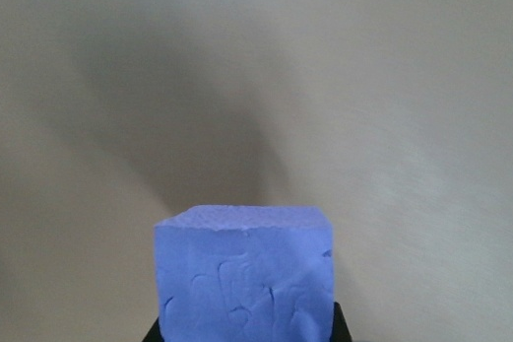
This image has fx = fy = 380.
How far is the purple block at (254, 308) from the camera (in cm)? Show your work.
Actual span ≈ 5.9 cm
Edges: (160, 308), (332, 308)
Span in pixels = 332 - 160 = 172 px
Depth = focal length × actual span / span in pixels = 380 × 5.9 / 172 = 13.0 cm
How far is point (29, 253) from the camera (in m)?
0.272
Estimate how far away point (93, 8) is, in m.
0.240
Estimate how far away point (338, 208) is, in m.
0.251
